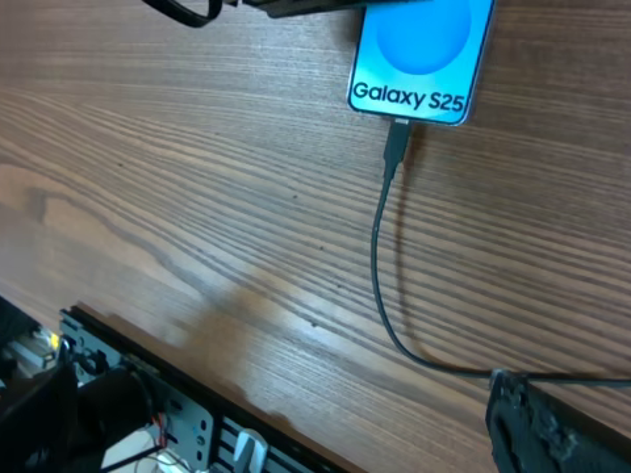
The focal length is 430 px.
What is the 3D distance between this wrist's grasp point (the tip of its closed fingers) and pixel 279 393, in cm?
28.1

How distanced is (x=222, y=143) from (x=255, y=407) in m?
0.23

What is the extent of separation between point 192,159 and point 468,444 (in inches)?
11.81

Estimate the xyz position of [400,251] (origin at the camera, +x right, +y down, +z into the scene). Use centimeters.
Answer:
(5.6, 1.0, 28.9)

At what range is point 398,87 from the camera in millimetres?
264

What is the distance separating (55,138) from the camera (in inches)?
17.72

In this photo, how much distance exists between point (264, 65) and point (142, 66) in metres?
0.13

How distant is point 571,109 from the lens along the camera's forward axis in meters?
0.23

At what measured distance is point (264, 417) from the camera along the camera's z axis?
37.0 centimetres

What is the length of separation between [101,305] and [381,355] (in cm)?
32.2

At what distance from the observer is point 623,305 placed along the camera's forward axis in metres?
0.24

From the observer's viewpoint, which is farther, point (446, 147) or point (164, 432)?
point (164, 432)

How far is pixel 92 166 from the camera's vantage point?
0.43 m

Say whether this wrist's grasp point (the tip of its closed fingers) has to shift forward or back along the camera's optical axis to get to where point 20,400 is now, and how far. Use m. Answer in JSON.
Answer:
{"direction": "back", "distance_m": 0.023}

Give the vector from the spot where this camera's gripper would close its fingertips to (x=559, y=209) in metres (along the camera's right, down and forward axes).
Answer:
(0.141, -0.049, 0.149)

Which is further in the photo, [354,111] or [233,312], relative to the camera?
[233,312]

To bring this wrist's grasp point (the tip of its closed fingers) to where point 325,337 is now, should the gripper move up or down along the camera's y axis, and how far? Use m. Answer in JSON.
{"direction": "down", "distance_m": 0.042}

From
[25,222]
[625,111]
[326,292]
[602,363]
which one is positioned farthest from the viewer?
[25,222]

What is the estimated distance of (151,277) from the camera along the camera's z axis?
0.41 meters

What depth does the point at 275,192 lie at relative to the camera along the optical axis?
32.8 cm

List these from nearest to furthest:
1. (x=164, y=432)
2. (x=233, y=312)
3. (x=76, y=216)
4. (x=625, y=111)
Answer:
(x=625, y=111), (x=233, y=312), (x=164, y=432), (x=76, y=216)

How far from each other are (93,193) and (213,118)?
0.18 meters

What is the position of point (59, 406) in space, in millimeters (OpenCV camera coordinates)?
(-53, 35, 84)

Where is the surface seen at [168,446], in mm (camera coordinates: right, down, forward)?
(-139, 198, 392)

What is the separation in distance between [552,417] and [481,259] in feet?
0.66

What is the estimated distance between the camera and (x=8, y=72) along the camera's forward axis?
1.557 feet

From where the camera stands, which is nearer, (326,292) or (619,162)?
(619,162)
